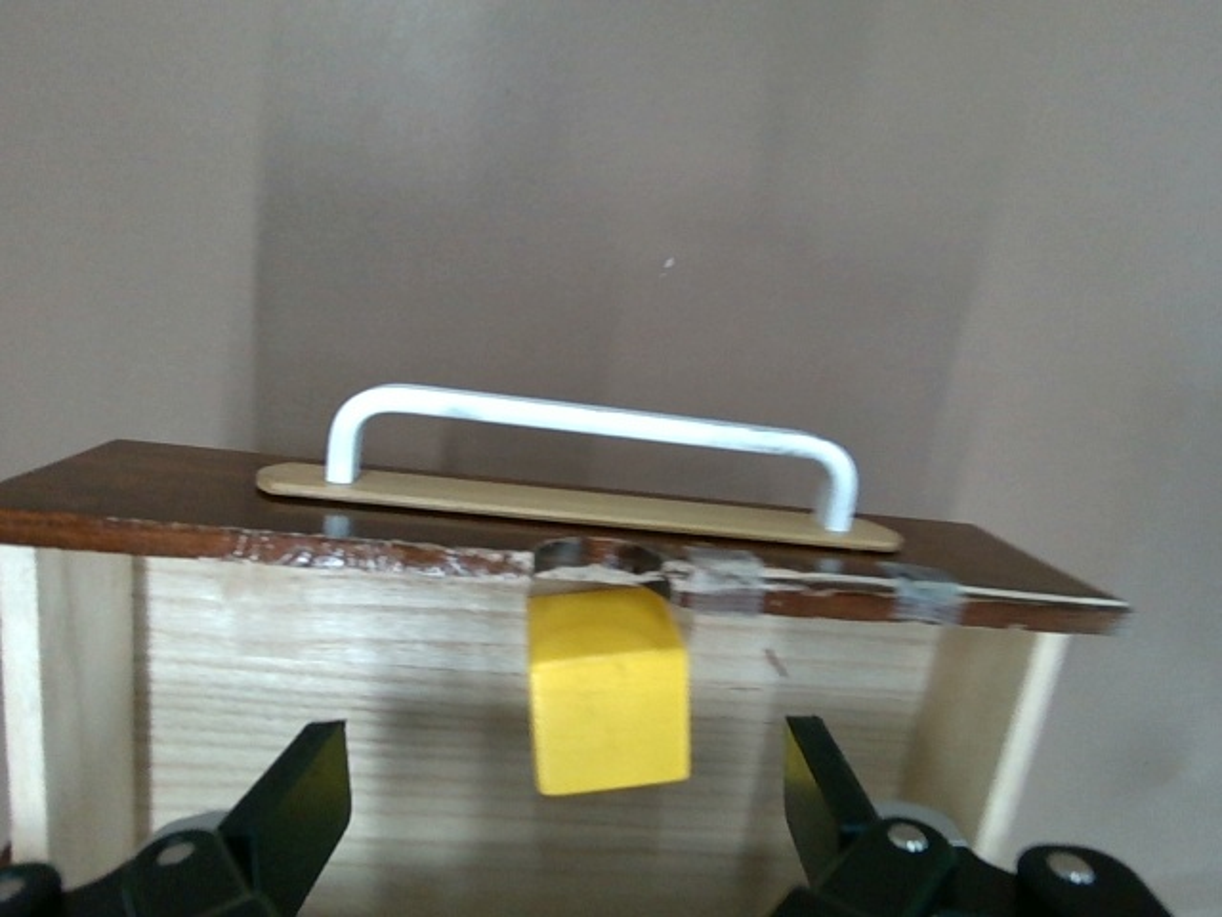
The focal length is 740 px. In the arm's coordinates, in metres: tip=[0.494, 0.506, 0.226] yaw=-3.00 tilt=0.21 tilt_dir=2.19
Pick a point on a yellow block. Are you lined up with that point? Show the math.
Yellow block: at (608, 654)
Spot straight below the gripper: (547, 450)
Gap right in the picture: about 0.014 m
Gap up in the picture: about -0.016 m
Picture right, in the arm's axes = (cos(yaw), sin(yaw)) = (cos(-3.00), sin(-3.00)) = (-0.990, -0.141)
Picture up, in the arm's axes = (-sin(yaw), cos(yaw)) = (0.141, -0.990)
Move = gap right * picture right + gap up * picture up = 0.014 * (-0.990, -0.141) + (-0.016) * (0.141, -0.990) = (-0.016, 0.014) m
New position = tip + move = (0.494, 0.506) + (-0.016, 0.014) = (0.478, 0.520) m
Length of the move = sqrt((-0.016)^2 + 0.014^2) = 0.021 m
Lined up (within 0.02 m)? 0.021 >= 0.02, so no
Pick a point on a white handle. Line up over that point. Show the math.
White handle: at (388, 400)
Spot straight below the gripper: (547, 450)
Gap right in the picture: about -0.047 m
Gap up in the picture: about 0.059 m
Picture right, in the arm's axes = (cos(yaw), sin(yaw)) = (cos(-3.00), sin(-3.00)) = (-0.990, -0.141)
Picture up, in the arm's axes = (-sin(yaw), cos(yaw)) = (0.141, -0.990)
Move = gap right * picture right + gap up * picture up = -0.047 * (-0.990, -0.141) + 0.059 * (0.141, -0.990) = (0.055, -0.052) m
New position = tip + move = (0.494, 0.506) + (0.055, -0.052) = (0.549, 0.454) m
Length of the move = sqrt(0.055^2 + (-0.052)^2) = 0.076 m
Already lined up (within 0.02 m)? 0.076 >= 0.02, so no
